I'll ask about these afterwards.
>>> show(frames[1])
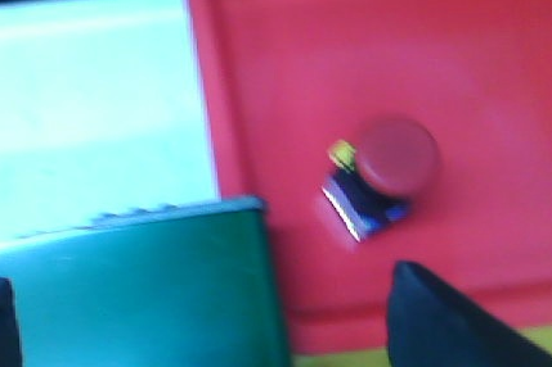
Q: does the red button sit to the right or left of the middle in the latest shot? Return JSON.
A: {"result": "right"}
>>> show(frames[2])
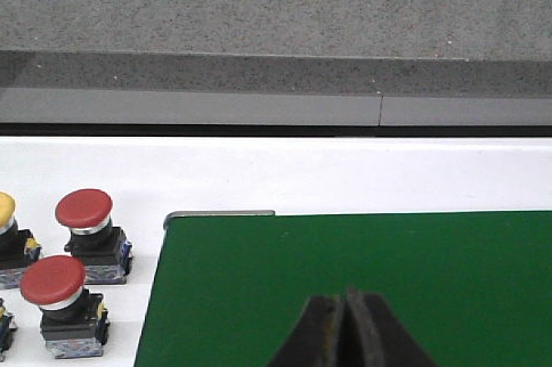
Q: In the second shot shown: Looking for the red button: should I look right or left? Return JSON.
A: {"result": "left"}
